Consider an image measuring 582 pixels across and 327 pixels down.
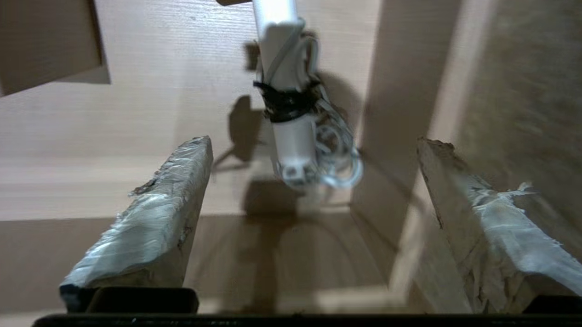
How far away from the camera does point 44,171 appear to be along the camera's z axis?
0.282 metres

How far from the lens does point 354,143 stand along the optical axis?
29.8 centimetres

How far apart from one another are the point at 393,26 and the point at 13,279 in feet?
1.242

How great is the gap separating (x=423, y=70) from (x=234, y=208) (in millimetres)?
234

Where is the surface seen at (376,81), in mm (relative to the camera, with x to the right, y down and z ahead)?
(75, -72, 257)

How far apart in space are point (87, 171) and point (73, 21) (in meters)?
0.140

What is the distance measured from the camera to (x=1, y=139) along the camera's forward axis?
263 mm

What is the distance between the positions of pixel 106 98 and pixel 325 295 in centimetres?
26.0

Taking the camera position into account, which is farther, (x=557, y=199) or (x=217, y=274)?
(x=217, y=274)

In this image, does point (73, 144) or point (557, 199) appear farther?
point (73, 144)

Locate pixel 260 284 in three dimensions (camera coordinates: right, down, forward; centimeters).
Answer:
(-2.8, 10.9, 26.6)

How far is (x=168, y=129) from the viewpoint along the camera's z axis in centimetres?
28.3

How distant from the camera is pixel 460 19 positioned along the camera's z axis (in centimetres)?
15.5

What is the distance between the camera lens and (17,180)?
283mm

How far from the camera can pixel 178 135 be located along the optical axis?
0.946ft

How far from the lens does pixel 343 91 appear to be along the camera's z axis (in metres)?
0.278

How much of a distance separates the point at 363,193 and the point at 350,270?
0.075 meters

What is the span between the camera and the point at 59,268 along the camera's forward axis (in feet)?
0.875

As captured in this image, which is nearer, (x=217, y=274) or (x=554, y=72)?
(x=554, y=72)

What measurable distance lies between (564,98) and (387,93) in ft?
0.406

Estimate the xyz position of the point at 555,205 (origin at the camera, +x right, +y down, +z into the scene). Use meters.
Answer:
(0.200, 0.032, 0.219)
